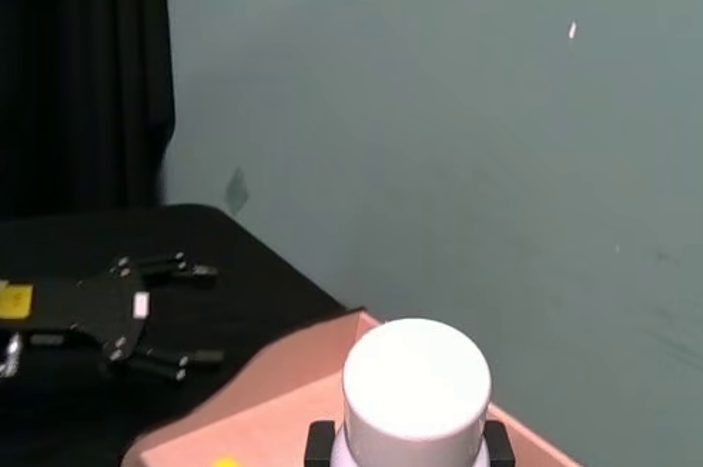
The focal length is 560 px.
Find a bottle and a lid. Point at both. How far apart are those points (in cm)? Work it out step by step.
Bottle: pixel (408, 456), depth ~ 11.9 cm
Lid: pixel (415, 373), depth ~ 12.7 cm
Gap in the image plane ~ 1.6 cm
Depth gap = 12.7 - 11.9 = 0.8 cm
Total distance = sqrt(gap in the image plane**2 + depth gap**2) = sqrt(1.6**2 + 0.8**2) = 1.8 cm
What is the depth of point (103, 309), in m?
0.377
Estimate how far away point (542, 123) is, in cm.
47.6
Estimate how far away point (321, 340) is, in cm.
41.8
